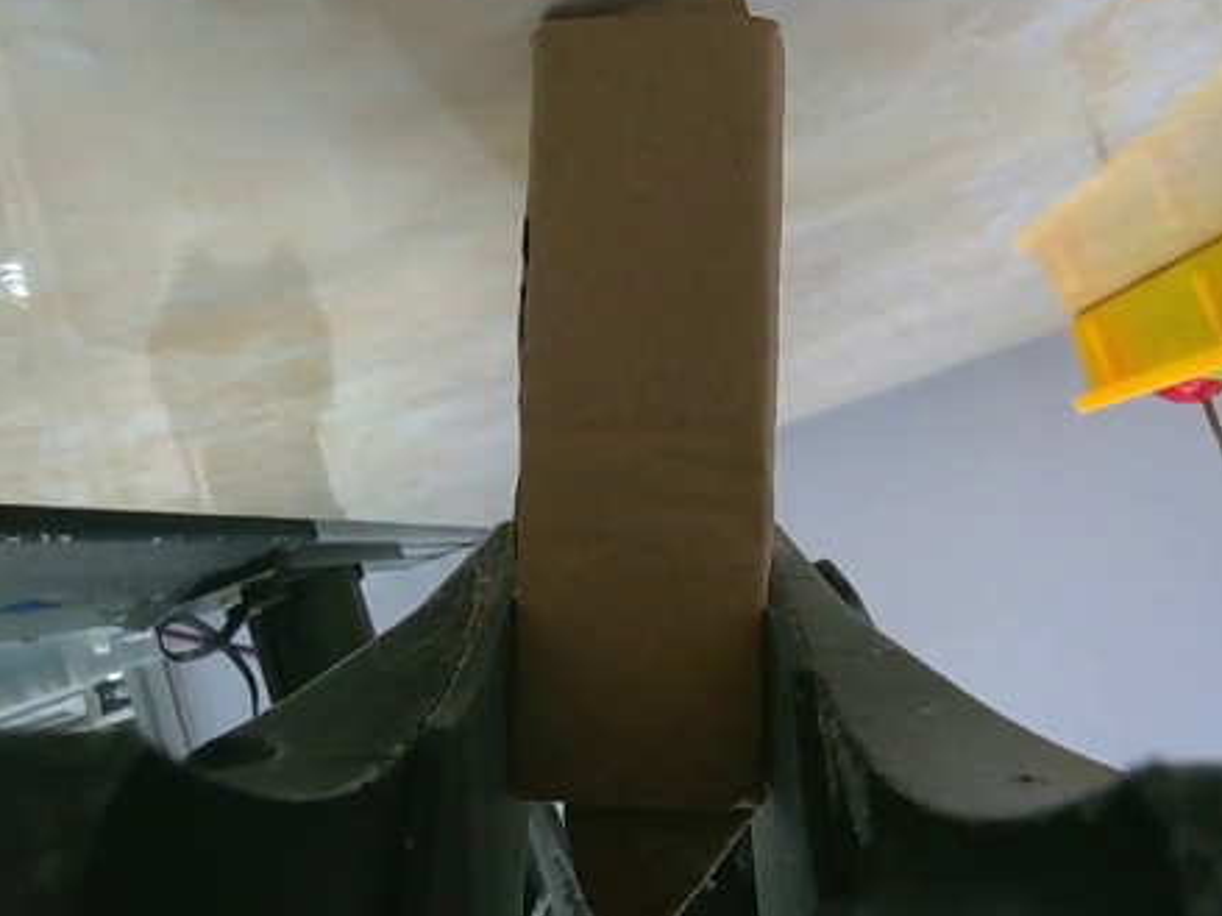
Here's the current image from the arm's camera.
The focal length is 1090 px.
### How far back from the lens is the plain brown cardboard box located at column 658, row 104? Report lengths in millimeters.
Roughly 116mm from the viewpoint.

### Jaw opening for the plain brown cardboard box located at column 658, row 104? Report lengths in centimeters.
2.7cm or so.

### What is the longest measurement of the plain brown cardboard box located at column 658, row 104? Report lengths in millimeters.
around 86mm

